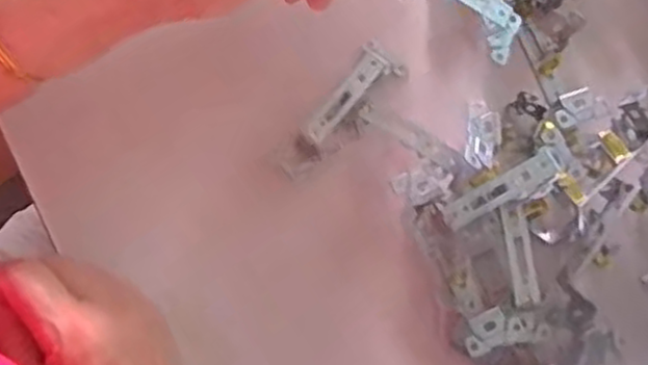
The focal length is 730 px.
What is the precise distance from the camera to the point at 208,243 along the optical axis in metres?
0.46

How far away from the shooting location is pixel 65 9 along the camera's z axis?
0.35 metres

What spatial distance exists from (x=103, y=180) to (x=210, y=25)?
0.386 ft

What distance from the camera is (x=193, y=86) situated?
45.7cm

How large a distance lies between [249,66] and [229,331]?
16.5 centimetres

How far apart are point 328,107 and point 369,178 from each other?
0.06 m

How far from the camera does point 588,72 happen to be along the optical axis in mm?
455

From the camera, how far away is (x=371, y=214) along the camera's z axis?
1.484ft

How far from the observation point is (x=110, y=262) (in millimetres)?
448

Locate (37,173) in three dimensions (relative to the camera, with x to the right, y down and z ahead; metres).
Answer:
(-0.175, -0.006, 0.438)

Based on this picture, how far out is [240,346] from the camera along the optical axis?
45.1 cm

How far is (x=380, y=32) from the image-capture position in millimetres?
460

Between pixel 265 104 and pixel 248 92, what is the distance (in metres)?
0.01

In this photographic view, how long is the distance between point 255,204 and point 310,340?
0.09 m

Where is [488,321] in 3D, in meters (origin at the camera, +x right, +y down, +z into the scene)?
(0.088, 0.075, 0.408)

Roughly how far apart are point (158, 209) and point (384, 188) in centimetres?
14.1

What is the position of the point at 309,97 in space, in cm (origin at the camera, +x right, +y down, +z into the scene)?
(-1.0, -5.5, 46.3)

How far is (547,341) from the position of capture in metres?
0.42
